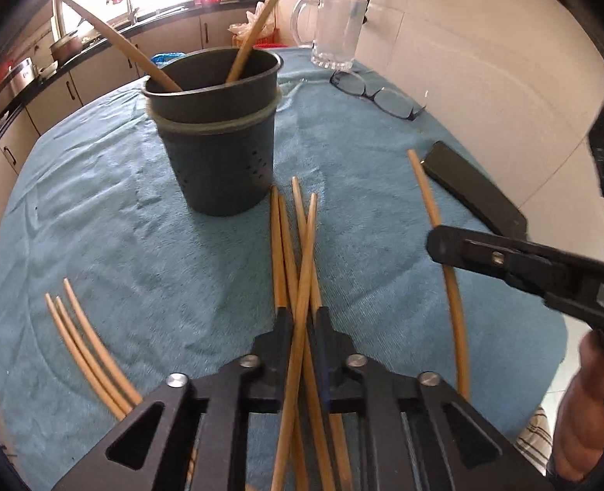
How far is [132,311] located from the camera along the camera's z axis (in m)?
0.126

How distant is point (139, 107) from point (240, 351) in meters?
0.346

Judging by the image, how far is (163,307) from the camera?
132mm

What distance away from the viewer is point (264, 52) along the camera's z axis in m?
0.112

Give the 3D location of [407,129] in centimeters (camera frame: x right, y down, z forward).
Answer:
(13.3, -14.9, 25.8)

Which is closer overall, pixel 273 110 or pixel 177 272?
pixel 273 110

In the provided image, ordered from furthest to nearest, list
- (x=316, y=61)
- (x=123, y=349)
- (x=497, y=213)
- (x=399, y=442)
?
(x=316, y=61) → (x=497, y=213) → (x=123, y=349) → (x=399, y=442)

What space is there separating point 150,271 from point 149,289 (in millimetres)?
14

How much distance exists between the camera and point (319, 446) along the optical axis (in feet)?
0.316

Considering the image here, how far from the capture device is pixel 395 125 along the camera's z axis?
257mm

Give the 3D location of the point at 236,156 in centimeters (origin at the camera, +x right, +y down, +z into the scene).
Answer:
(-3.6, -5.0, 12.4)

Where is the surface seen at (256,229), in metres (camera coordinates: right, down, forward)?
(-0.032, -0.011, 0.166)

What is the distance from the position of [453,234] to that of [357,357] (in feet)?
0.225

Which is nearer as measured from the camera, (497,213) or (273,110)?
(273,110)

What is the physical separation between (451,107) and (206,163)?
491 mm

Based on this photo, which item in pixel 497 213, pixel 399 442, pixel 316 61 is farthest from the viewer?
pixel 316 61

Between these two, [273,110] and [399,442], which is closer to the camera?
[399,442]

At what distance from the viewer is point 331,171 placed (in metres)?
0.201

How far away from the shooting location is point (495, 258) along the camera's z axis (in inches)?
2.88

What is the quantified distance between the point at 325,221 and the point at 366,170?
7.4cm

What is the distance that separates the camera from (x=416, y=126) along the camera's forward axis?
0.874 ft

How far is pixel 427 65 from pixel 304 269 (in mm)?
527

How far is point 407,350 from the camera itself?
0.134 metres
